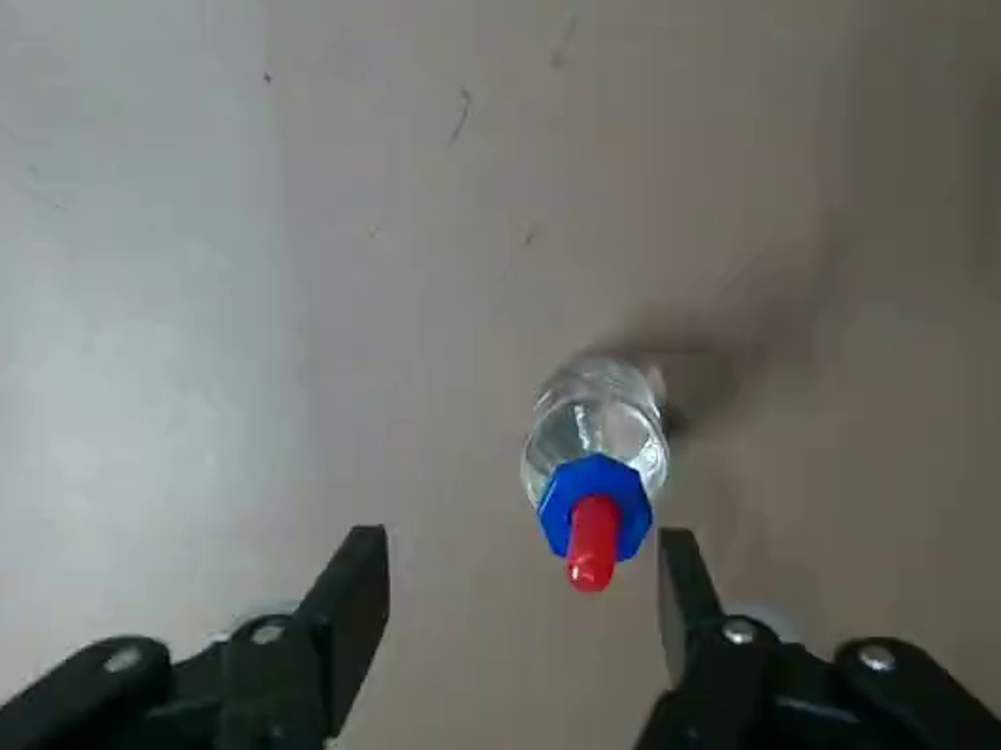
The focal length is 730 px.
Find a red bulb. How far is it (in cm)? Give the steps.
Location: (594, 543)
Edge pixels: (588, 593), (596, 497)
Apparent size = √((596 - 588)² + (593 - 497)²) = 96 px
True size ≈ 2.9 cm
Depth = focal length × true size / apparent size = 730 × 2.9 / 96 = 22.1 cm
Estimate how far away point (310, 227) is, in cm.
32.1
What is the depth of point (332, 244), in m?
0.322
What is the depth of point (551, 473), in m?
0.241
